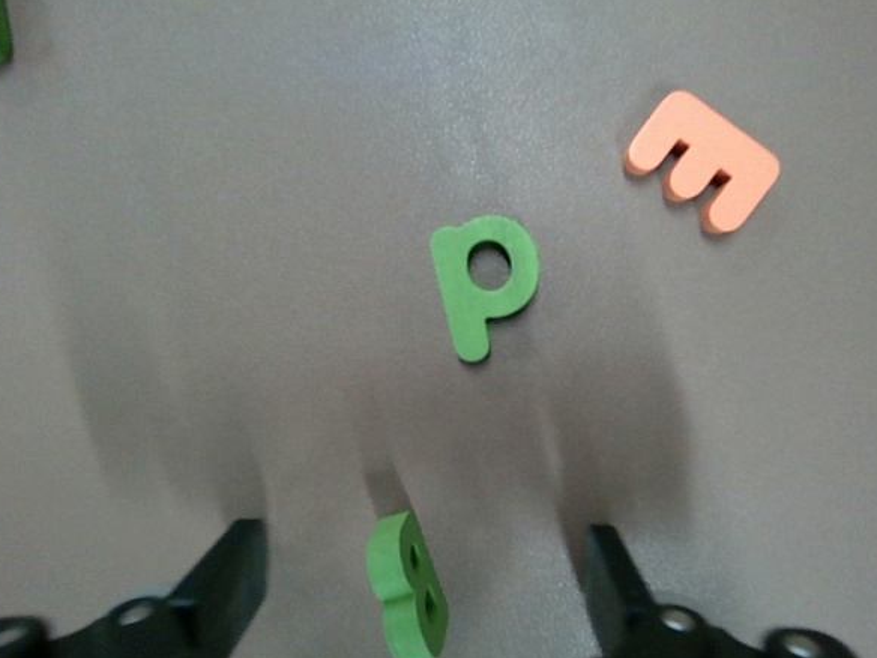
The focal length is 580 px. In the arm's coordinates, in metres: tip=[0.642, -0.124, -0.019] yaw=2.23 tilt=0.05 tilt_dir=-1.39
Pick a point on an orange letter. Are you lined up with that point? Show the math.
Orange letter: at (717, 152)
Where the gripper would land: (426, 555)
Offset right in the image ~ 0.072 m
Offset up in the image ~ 0.105 m
Image right, in the arm's axes = (cos(yaw), sin(yaw)) = (cos(2.23), sin(2.23)) = (-0.612, 0.790)
Image up, in the arm's axes = (-sin(yaw), cos(yaw)) = (-0.790, -0.612)
Move = offset right * image right + offset up * image up = 0.072 * (-0.612, 0.790) + 0.105 * (-0.790, -0.612) = (-0.127, -0.007) m
Target = tip + move = (0.642, -0.124) + (-0.127, -0.007) = (0.515, -0.131) m
Length of the move = sqrt((-0.127)**2 + (-0.007)**2) = 0.127 m
Lined up (within 0.02 m)? 0.127 >= 0.02, so no
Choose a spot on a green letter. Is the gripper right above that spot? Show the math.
Green letter: at (473, 305)
Where the gripper would land: (426, 555)
Offset right in the image ~ 0.015 m
Offset up in the image ~ 0.070 m
Image right, in the arm's axes = (cos(yaw), sin(yaw)) = (cos(2.23), sin(2.23)) = (-0.612, 0.790)
Image up, in the arm's axes = (-sin(yaw), cos(yaw)) = (-0.790, -0.612)
Move = offset right * image right + offset up * image up = 0.015 * (-0.612, 0.790) + 0.070 * (-0.790, -0.612) = (-0.064, -0.031) m
Target = tip + move = (0.642, -0.124) + (-0.064, -0.031) = (0.578, -0.155) m
Length of the move = sqrt((-0.064)**2 + (-0.031)**2) = 0.071 m
Lined up (within 0.02 m)? 0.071 >= 0.02, so no
